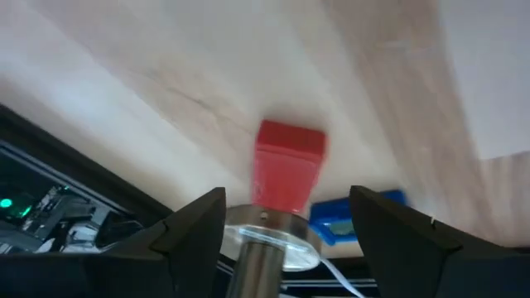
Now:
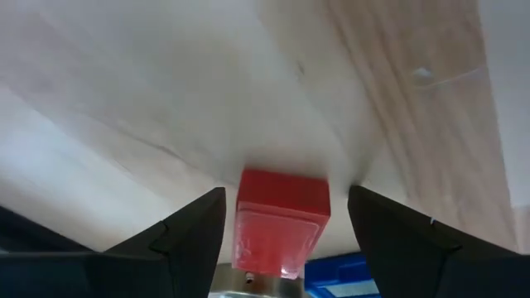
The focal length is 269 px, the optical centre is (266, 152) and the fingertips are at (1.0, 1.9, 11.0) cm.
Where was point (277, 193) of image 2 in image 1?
[286, 138]
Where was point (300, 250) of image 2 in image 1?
[303, 186]
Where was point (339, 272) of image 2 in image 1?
[339, 212]
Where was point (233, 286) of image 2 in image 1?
[251, 221]
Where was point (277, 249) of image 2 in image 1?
[286, 186]
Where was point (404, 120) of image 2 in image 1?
[383, 81]
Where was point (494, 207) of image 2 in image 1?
[464, 158]
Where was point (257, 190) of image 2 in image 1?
[271, 135]
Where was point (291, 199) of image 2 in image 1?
[296, 143]
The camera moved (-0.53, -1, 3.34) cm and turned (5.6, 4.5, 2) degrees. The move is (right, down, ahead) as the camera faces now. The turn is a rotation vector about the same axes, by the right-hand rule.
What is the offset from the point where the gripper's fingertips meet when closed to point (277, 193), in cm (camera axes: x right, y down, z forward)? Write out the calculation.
In image 1: (286, 138)
Lens distortion: small
Without the rotation = (286, 138) rotated by (-5.6, -4.5, -2) degrees = (265, 164)
Shift in y = 164 − 193 = -29 px
Pixels from centre = 164 − 152 = 12 px
Depth = (focal length × move down − pixels from centre × move ahead) / shift = (269 × (-1) − 12 × 3.34) / (-29) = (-269 − 40.08) / (-29) = -309.08 / (-29) = 10.7 cm
Right of the camera = (x − centre x) × depth / focal length = (277 − 266) × 10.7 / 269 = 0.4 cm
Down from the camera = (y − centre y) × depth / focal length = (193 − 152) × 10.7 / 269 = 1.6 cm
From the fingertips = (right, down, depth) − fingertips = (0.4, 1.6, 10.7) − (1.0, 1.9, 11.0) = (-0.6, -0.3, -0.3) cm
If I closed now, would that point be between the fingertips? yes
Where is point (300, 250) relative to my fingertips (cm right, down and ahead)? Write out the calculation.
In image 1: (303, 186)
Lens distortion: small
Without the rotation = (303, 186) rotated by (-5.6, -4.5, -2) degrees = (284, 212)
Shift in y = 212 − 250 = -38 px
Pixels from centre = 212 − 152 = 60 px
Depth = (focal length × move down − pixels from centre × move ahead) / shift = (269 × (-1) − 60 × 3.34) / (-38) = (-269 − 200.4) / (-38) = -469.4 / (-38) = 12.4 cm
Right of the camera = (x − centre x) × depth / focal length = (300 − 266) × 12.4 / 269 = 1.6 cm
Down from the camera = (y − centre y) × depth / focal length = (250 − 152) × 12.4 / 269 = 4.5 cm
From the fingertips = (right, down, depth) − fingertips = (1.6, 4.5, 12.4) − (1.0, 1.9, 11.0) = (0.6, 2.6, 1.4) cm
If I closed now, would that point be between the fingertips? no
